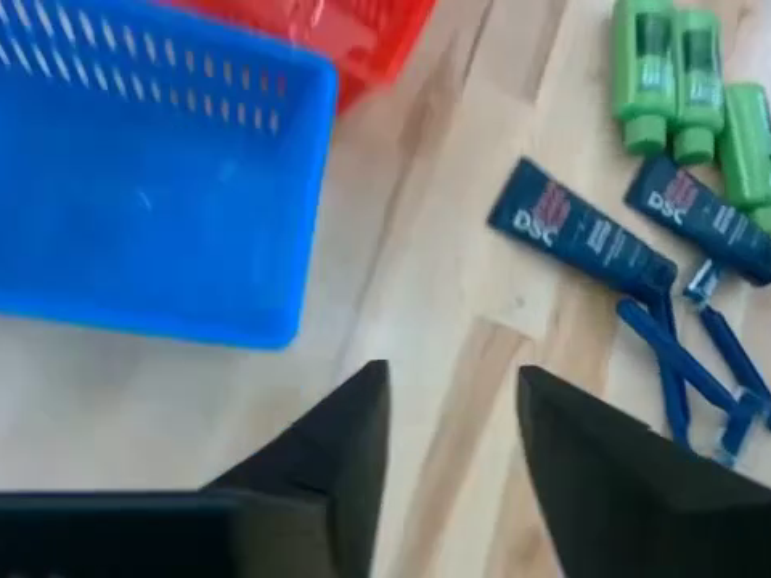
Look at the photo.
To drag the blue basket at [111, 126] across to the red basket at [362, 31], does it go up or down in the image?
Up

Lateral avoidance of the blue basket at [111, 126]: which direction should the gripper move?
Right

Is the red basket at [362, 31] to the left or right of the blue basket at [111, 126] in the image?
Right

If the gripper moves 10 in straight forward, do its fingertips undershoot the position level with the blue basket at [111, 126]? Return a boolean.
False

